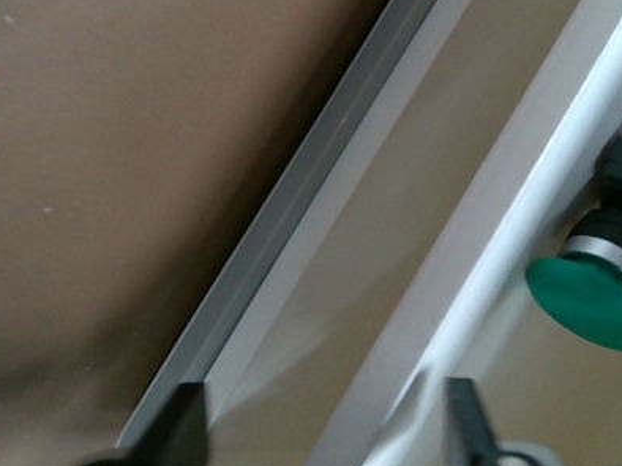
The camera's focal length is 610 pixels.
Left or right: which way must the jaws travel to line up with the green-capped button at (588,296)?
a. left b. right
b
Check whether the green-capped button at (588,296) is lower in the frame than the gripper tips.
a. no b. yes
a
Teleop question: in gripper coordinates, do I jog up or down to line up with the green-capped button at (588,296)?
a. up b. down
a
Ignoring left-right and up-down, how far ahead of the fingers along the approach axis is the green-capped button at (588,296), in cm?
1.1 cm.
